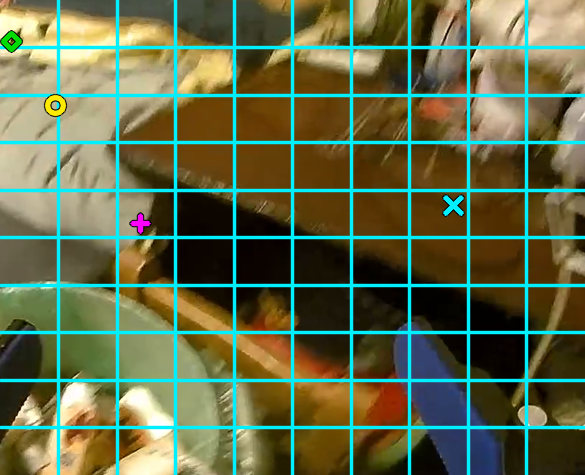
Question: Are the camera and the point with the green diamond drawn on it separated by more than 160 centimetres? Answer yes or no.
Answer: No

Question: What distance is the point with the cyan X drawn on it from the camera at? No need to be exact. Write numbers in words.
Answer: Forty-three centimetres

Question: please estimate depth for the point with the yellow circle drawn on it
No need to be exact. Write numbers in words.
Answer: Forty-nine centimetres

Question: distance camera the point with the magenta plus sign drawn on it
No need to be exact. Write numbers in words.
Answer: Forty-four centimetres

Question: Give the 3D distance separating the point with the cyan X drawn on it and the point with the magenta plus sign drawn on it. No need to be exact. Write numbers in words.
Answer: Thirty-two centimetres

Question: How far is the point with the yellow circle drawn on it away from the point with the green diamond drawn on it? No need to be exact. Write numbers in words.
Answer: Thirty-six centimetres

